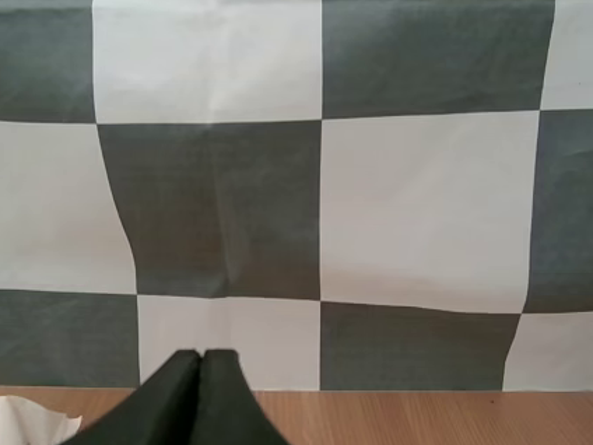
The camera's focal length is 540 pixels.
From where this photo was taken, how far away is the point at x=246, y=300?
Looks like 44 cm.
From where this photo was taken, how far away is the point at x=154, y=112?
Looks like 37 cm.
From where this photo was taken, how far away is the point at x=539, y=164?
Looks like 40 cm.
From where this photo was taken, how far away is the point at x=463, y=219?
Looks like 41 cm.
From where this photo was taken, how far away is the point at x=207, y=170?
Looks like 39 cm.
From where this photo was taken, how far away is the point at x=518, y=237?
Looks like 41 cm.
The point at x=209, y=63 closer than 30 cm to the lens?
No.
